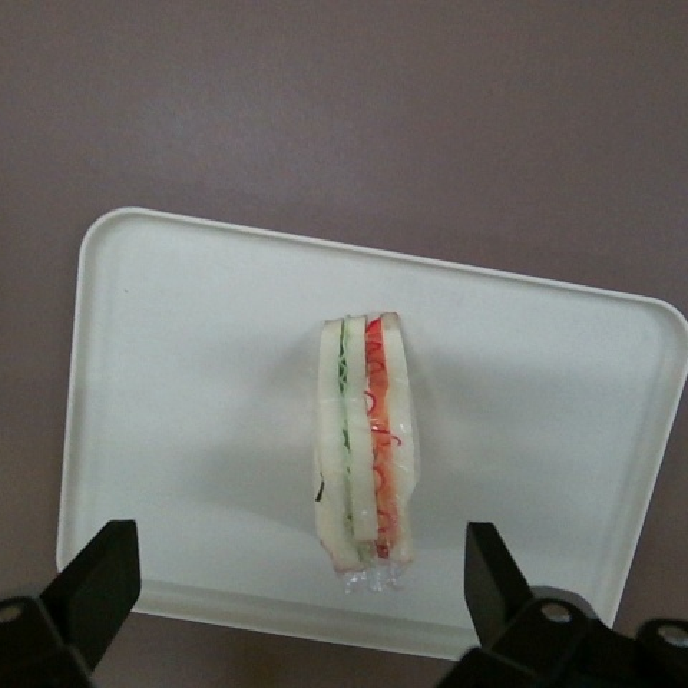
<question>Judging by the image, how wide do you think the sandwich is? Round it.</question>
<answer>approx. 6 cm</answer>
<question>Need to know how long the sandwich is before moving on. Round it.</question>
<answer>approx. 15 cm</answer>
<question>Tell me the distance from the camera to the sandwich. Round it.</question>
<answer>approx. 30 cm</answer>
